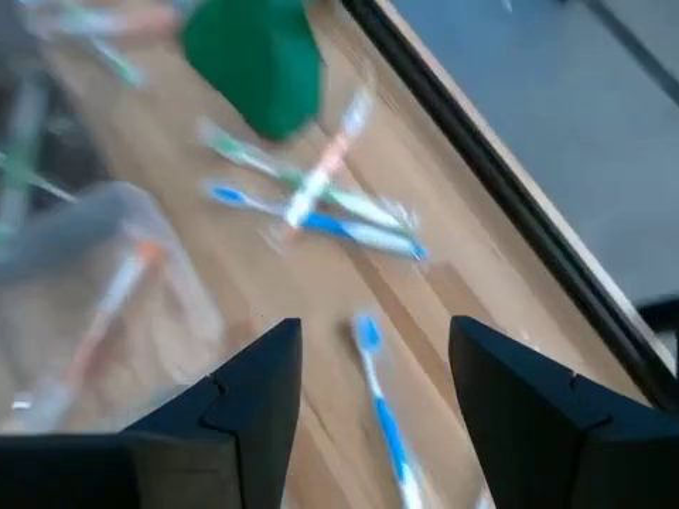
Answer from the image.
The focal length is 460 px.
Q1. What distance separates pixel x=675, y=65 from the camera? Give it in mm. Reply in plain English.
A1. The camera is 1610 mm from pixel x=675, y=65.

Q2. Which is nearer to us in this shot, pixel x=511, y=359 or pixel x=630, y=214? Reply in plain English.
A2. Closer: pixel x=511, y=359

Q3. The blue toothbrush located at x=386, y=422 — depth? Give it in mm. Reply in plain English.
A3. Approximately 339 mm.

